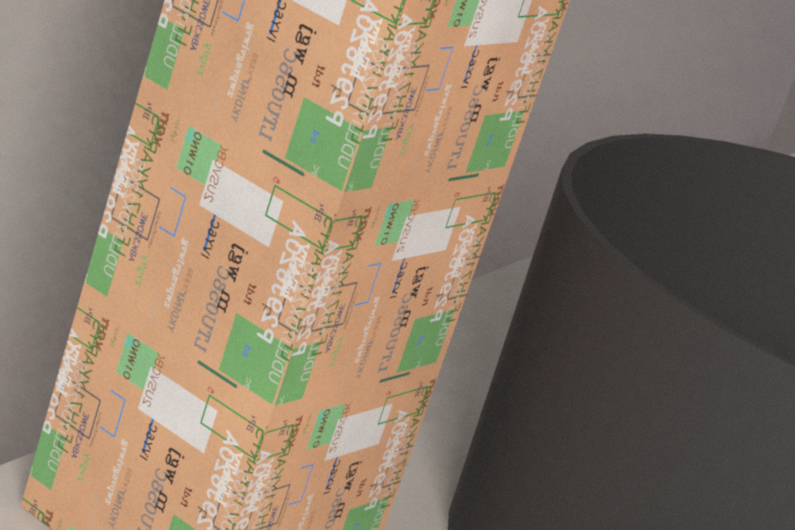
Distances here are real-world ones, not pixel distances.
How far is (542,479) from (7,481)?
148 millimetres

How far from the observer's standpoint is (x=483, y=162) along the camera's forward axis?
1.959 feet

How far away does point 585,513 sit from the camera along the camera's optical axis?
62.1cm

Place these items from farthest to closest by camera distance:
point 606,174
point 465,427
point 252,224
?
point 465,427 > point 606,174 > point 252,224

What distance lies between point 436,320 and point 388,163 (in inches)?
2.74

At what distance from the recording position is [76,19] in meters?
0.727

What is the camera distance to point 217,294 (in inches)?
22.76

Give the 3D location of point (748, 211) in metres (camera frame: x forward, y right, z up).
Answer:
(0.757, 0.115, 0.017)

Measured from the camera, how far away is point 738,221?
29.84 inches

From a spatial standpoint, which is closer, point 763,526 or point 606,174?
point 763,526

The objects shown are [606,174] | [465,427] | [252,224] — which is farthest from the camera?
[465,427]

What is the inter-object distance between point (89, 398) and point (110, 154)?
0.188 meters

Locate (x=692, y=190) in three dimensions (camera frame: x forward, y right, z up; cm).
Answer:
(74.6, 9.5, 2.4)

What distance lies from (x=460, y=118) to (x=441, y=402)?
21.8 cm

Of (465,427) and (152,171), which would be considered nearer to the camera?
(152,171)

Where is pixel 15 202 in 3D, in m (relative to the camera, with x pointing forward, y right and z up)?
(0.744, -0.123, 0.020)

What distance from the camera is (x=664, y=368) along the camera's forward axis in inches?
23.58

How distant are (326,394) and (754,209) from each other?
22.2cm

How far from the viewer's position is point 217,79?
0.570 meters

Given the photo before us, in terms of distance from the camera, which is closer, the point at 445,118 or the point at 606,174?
the point at 445,118

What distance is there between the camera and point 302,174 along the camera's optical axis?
55.8 centimetres

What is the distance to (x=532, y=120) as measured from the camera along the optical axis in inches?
43.06

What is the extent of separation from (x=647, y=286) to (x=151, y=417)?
0.133 m
